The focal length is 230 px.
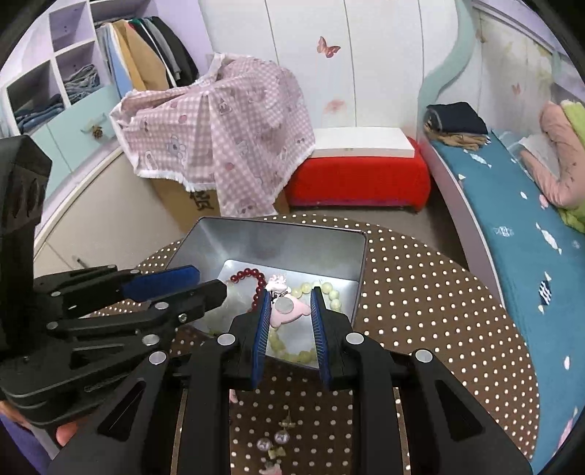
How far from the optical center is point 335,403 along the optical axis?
5.19 inches

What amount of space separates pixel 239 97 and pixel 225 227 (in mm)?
620

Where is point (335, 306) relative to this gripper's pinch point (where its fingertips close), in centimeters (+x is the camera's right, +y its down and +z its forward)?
(3.7, 1.5, 4.8)

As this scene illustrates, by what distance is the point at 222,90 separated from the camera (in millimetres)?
535

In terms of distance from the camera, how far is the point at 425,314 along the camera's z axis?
159 millimetres

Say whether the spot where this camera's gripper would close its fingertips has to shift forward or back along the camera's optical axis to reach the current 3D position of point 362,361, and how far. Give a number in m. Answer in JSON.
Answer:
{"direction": "back", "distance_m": 0.064}

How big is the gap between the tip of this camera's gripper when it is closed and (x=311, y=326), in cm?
5.7

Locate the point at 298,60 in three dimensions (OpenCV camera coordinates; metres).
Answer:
(0.057, -0.985, 0.925)

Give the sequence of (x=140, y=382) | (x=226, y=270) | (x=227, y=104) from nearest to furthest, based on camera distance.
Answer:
(x=140, y=382) → (x=226, y=270) → (x=227, y=104)

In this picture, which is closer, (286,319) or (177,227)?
(286,319)

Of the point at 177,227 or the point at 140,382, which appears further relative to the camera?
the point at 177,227

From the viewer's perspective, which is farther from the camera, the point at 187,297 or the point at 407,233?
the point at 407,233

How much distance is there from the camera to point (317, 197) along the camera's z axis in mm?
1187

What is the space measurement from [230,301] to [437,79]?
4.618 ft

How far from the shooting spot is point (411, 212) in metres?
1.167

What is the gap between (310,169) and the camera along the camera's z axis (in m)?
1.059

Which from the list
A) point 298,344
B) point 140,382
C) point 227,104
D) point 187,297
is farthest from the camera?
point 227,104

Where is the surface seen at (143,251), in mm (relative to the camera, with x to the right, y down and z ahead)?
(-606, 33, 811)

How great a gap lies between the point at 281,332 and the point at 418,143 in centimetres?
138.9

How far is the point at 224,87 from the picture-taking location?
0.541 metres

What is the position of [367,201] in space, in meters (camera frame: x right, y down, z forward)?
(0.425, -0.227, 1.147)

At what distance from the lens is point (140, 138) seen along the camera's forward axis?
2.043ft

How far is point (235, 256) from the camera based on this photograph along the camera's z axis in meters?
0.225

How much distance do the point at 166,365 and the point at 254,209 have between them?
0.707m

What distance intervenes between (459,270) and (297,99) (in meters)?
1.087

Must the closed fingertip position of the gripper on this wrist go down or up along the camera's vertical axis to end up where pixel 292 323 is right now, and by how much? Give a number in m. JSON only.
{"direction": "down", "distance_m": 0.029}

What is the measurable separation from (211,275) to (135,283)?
0.097 m
